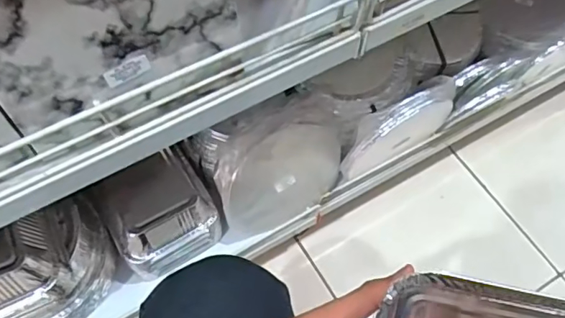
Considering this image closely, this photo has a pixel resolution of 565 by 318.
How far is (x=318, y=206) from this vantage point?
0.83 metres

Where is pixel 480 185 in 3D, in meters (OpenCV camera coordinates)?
(0.415, 0.056, 1.072)

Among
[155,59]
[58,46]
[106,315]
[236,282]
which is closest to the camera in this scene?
[58,46]

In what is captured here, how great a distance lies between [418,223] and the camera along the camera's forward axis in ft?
3.48

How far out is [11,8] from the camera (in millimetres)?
300

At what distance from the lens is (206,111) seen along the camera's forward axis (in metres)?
0.45

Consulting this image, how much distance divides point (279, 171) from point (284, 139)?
0.183 ft

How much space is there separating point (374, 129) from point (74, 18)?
505 mm

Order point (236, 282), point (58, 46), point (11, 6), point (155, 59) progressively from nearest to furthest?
point (11, 6)
point (58, 46)
point (155, 59)
point (236, 282)

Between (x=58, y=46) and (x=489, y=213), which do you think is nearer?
(x=58, y=46)

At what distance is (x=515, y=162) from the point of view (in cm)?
111.3

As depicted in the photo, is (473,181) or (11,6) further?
(473,181)

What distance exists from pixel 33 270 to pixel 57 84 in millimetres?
346

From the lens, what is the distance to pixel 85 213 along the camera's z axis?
80.0 centimetres

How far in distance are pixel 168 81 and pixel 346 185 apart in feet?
1.58

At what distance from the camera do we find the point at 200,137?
777 mm

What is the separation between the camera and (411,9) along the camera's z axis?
19.30 inches

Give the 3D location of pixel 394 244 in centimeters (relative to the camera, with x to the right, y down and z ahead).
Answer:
(22.8, 17.4, 103.7)

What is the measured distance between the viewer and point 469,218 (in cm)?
105.0

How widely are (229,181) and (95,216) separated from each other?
0.787 feet

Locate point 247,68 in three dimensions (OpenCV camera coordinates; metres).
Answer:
(-0.030, -0.077, 0.438)

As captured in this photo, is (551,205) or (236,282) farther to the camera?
(551,205)

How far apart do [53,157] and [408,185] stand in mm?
822
